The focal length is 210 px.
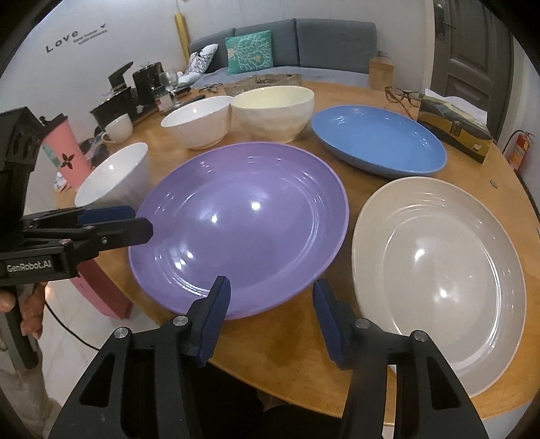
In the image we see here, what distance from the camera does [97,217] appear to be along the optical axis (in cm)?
14.0

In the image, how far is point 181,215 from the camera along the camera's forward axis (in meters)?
0.197

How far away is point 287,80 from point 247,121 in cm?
28.2

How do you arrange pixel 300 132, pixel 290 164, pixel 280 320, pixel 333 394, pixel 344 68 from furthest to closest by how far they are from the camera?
pixel 344 68, pixel 300 132, pixel 290 164, pixel 280 320, pixel 333 394

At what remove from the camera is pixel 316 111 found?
348 millimetres

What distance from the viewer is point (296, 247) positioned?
0.157m

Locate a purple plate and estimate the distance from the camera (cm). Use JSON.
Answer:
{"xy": [243, 223], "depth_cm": 18.4}

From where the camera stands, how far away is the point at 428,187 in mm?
154

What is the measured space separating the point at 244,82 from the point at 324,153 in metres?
0.402

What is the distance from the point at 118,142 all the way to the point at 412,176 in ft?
2.158

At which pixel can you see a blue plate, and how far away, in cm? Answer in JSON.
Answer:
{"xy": [378, 138], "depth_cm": 25.6}

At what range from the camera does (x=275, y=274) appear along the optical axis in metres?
0.147

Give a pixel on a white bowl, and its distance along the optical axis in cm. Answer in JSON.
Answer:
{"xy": [115, 176], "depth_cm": 23.0}

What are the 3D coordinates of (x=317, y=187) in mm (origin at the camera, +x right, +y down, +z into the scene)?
(44, -38, 181)

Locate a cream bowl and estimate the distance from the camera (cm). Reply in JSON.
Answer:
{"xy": [273, 110], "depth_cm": 21.0}

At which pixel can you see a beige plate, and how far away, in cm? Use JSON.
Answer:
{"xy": [435, 270], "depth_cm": 12.7}

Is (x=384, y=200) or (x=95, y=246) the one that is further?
(x=384, y=200)

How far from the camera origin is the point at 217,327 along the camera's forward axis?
0.290 ft

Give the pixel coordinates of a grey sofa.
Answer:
(287, 41)

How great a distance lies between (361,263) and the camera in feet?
0.401

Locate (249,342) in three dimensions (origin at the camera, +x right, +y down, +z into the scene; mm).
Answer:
(-13, 77, 127)

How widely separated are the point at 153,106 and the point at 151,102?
0.028 metres

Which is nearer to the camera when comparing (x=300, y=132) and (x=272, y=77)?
(x=300, y=132)
